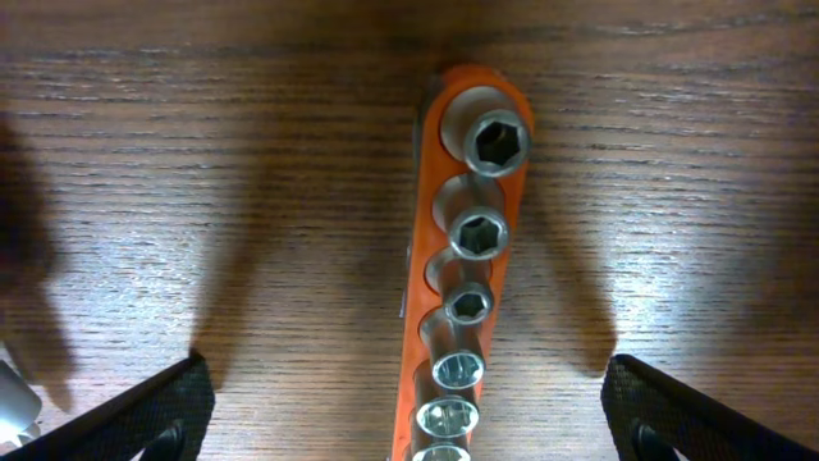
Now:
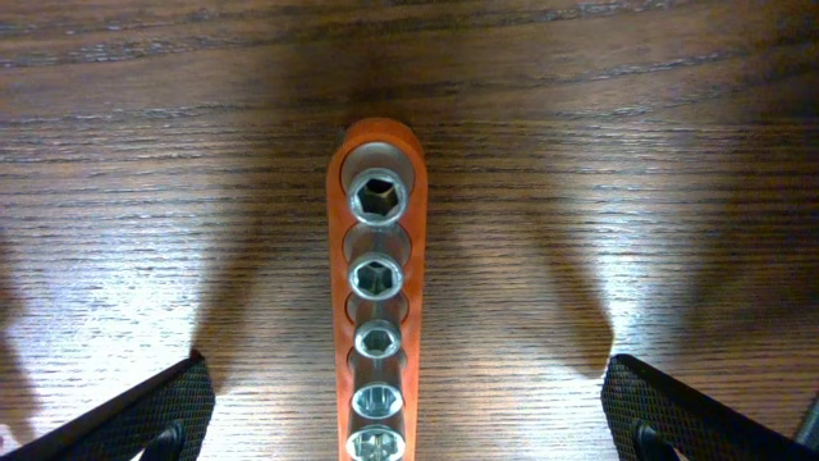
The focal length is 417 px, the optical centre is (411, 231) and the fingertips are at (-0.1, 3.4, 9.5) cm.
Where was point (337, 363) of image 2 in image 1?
[405, 335]
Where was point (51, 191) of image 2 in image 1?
[106, 135]
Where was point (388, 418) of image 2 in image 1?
[467, 388]
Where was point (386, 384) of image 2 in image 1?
[470, 352]
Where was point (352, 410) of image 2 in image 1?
[426, 381]
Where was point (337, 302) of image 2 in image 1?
[416, 268]
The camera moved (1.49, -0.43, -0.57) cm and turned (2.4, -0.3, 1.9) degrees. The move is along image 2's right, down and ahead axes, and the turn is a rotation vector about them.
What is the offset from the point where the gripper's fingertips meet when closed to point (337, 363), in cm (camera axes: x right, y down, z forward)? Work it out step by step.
In image 1: (405, 335)
Lens distortion: small
Without the rotation = (405, 335) rotated by (-2.4, 0.3, -1.9) degrees = (411, 354)
Shift in x = 411 - 337 = 74 px
Pixels from centre = 411 - 411 = 0 px
Depth = (focal length * move right - pixels from centre * move ahead) / shift = (417 * 1.49 - 0 * (-0.57)) / 74 = (621.33 - 0) / 74 = 621.33 / 74 = 8.4 cm
Right of the camera = (x - centre x) * depth / focal length = (337 - 411) * 8.4 / 417 = -1.5 cm
Down from the camera = (y - centre y) * depth / focal length = (363 - 231) * 8.4 / 417 = 2.7 cm
Offset = (right, down, depth) - fingertips = (-1.5, 2.7, 8.4) - (-0.1, 3.4, 9.5) = (-1.4, -0.7, -1.1) cm
Between the fingers? maybe
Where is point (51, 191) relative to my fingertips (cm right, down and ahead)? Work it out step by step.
In image 1: (106, 135)
Lens distortion: small
Without the rotation = (106, 135) rotated by (-2.4, 0.3, -1.9) degrees = (109, 164)
Shift in x = 109 - 51 = 58 px
Pixels from centre = 109 - 411 = -302 px
Depth = (focal length * move right - pixels from centre * move ahead) / shift = (417 * 1.49 - (-302) * (-0.57)) / 58 = (621.33 - 172.14) / 58 = 449.19 / 58 = 7.7 cm
Right of the camera = (x - centre x) * depth / focal length = (51 - 411) * 7.7 / 417 = -6.6 cm
Down from the camera = (y - centre y) * depth / focal length = (191 - 231) * 7.7 / 417 = -0.7 cm
Offset = (right, down, depth) - fingertips = (-6.6, -0.7, 7.7) - (-0.1, 3.4, 9.5) = (-6.5, -4.1, -1.8) cm
Between the fingers? no
